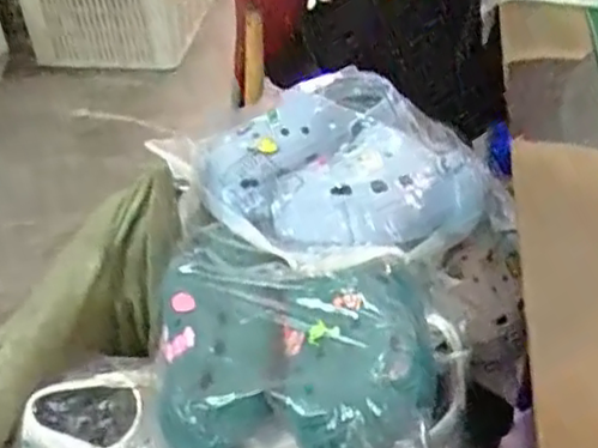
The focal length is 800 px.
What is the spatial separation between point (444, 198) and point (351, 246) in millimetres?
136

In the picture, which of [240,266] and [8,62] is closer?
[240,266]

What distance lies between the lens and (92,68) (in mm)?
2125

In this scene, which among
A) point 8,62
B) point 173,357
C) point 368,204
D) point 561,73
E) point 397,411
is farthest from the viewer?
point 8,62

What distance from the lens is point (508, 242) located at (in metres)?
0.905

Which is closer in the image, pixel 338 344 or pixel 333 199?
pixel 338 344

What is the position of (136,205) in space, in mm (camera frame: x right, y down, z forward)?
(-161, -18, 791)

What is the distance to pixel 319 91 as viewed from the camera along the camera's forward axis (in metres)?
0.864

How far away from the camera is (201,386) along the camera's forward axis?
659 mm

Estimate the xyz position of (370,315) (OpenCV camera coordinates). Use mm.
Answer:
(60, 76, 662)

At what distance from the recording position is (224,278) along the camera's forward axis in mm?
715

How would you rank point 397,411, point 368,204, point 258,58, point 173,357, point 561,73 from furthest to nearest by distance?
point 258,58 > point 561,73 > point 368,204 > point 173,357 > point 397,411

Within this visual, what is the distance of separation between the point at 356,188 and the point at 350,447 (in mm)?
268

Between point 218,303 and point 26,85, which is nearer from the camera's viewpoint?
point 218,303

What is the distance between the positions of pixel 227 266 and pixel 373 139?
8.68 inches

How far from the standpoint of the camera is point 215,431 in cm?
64.3

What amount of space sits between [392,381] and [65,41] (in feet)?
5.352

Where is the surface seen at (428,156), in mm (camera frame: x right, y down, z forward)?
(134, -70, 829)

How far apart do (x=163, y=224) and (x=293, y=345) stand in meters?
0.296

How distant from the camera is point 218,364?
26.69 inches

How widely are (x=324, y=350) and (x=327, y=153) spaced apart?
0.264 meters

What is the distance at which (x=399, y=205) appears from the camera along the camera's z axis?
77.6cm

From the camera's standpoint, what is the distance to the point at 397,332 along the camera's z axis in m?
0.653
